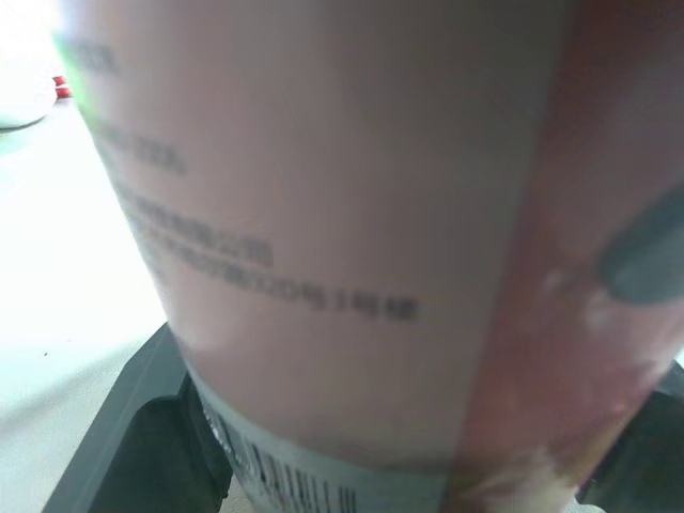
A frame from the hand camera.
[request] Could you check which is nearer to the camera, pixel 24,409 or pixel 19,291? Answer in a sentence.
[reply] The nearer to the camera, of pixel 24,409 and pixel 19,291, is pixel 24,409.
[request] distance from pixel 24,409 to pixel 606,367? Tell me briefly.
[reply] Going straight from pixel 24,409 to pixel 606,367 covers 13.3 cm.
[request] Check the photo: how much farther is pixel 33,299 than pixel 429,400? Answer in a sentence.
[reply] Pixel 33,299 sits deeper in the scene than pixel 429,400, by 9.8 cm.
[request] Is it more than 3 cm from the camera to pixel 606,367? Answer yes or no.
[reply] Yes
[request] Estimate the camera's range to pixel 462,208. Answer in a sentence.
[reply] From the look of it, pixel 462,208 is 4.0 cm from the camera.
